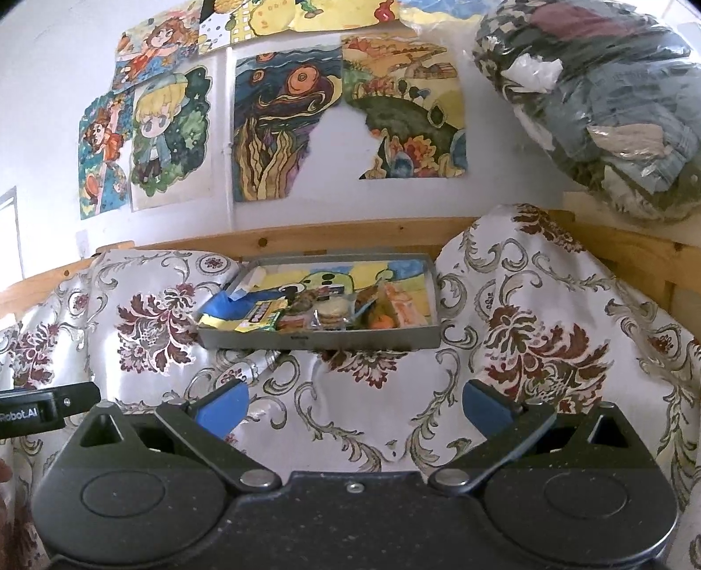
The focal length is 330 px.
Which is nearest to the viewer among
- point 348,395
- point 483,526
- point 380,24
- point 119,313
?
point 483,526

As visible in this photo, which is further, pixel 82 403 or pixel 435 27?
pixel 435 27

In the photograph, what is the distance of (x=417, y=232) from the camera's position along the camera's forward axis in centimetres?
64.4

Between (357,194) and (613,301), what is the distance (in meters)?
0.55

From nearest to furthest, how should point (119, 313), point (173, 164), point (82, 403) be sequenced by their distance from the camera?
point (82, 403) < point (119, 313) < point (173, 164)

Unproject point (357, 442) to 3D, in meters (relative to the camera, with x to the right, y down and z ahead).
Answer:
(0.007, 0.168, 0.326)

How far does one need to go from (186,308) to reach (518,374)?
49.0 centimetres

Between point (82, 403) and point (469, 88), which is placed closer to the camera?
point (82, 403)

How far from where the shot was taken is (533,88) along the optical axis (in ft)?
1.32

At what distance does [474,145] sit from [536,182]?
0.561ft

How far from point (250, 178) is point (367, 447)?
61.9 centimetres

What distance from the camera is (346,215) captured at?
2.348ft

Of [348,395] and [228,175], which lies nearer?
[348,395]

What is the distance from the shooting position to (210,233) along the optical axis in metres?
0.74

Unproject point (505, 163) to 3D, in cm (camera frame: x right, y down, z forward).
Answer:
(34.9, -28.1, 65.9)

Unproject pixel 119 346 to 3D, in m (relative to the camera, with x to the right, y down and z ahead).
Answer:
(-0.349, 0.088, 0.404)

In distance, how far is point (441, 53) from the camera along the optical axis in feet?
2.00

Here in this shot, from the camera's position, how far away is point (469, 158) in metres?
0.67

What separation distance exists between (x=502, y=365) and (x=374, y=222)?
413mm

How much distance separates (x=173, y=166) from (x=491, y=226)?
2.402ft

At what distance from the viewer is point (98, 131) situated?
69.1cm

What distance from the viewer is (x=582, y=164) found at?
405 millimetres

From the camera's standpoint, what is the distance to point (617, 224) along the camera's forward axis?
42.4 cm
